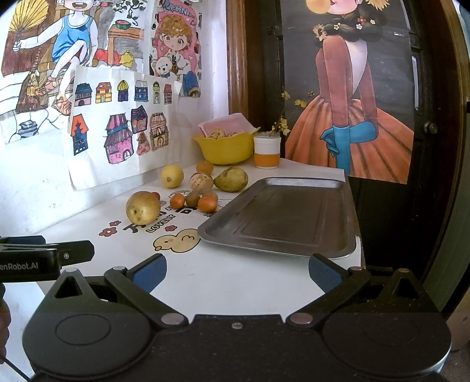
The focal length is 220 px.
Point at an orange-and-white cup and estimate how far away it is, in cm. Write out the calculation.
Pixel: (266, 155)
Opposite edges: (254, 150), (280, 150)
Apparent span = 280 − 254 = 26 px
Physical span ≈ 7.6 cm
Distance = focal length × physical span ÷ apparent span = 220 × 7.6 ÷ 26 = 64.3 cm
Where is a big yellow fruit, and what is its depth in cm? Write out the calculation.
Pixel: (172, 175)
Opposite edges: (160, 178), (183, 174)
Apparent span = √((183 − 160)² + (178 − 174)²) = 23 px
Physical span ≈ 5.4 cm
Distance = focal length × physical span ÷ apparent span = 220 × 5.4 ÷ 23 = 51.7 cm
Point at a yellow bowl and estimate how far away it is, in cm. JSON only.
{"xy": [229, 150], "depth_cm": 64.0}
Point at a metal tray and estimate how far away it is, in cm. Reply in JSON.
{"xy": [297, 217], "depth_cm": 34.2}
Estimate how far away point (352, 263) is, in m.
0.223
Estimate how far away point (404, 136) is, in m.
0.705
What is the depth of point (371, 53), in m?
0.629
